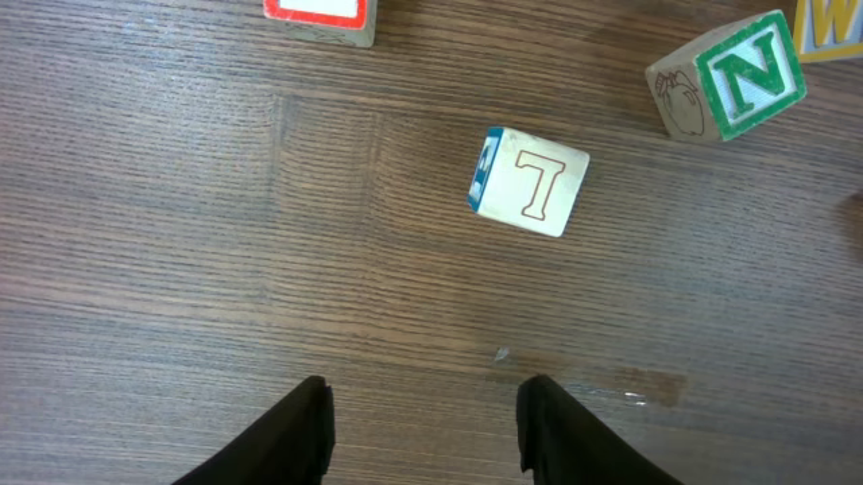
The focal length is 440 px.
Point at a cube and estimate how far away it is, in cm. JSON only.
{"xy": [529, 175], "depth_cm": 14.3}
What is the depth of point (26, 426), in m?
0.19
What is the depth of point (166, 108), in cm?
16.1
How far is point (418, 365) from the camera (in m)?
0.19
